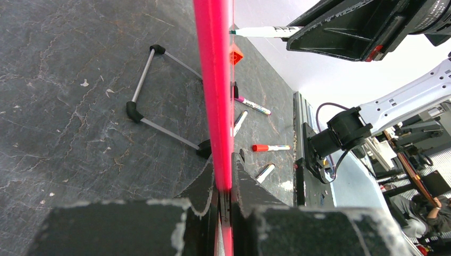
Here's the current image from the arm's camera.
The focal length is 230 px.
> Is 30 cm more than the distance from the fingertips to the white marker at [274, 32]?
Yep.
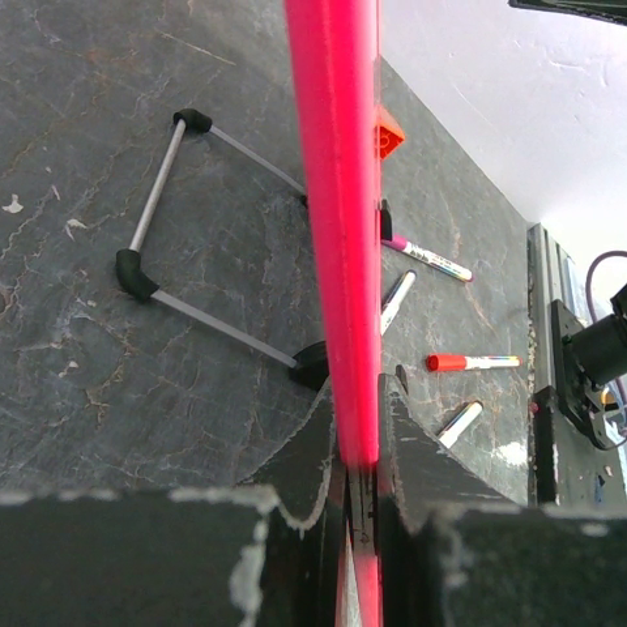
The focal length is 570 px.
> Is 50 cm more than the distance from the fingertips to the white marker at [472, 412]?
Yep.
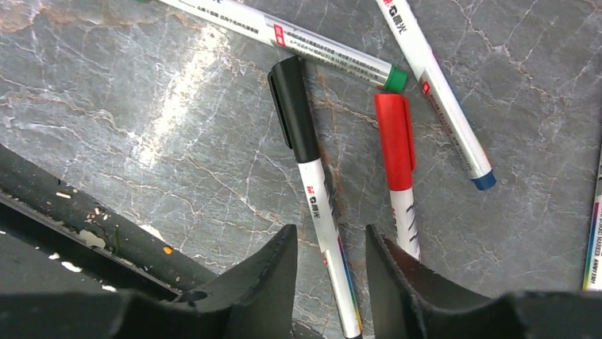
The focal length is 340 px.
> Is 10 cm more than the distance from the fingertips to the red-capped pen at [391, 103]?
Yep.
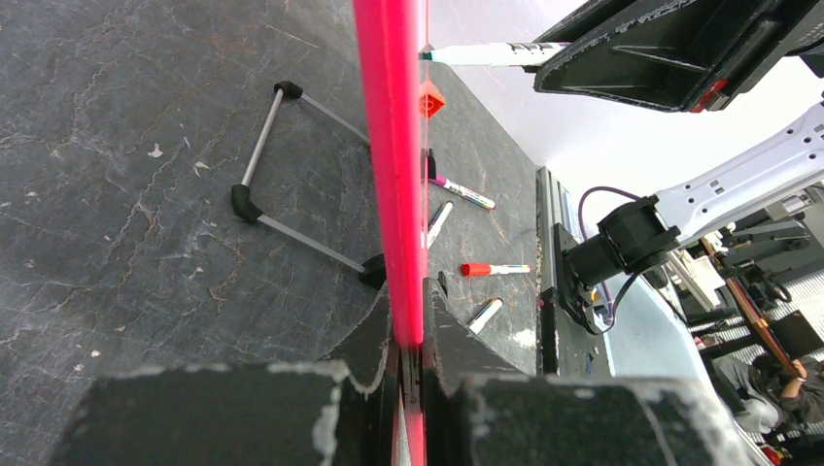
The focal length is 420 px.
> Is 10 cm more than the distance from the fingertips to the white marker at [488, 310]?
Nope.
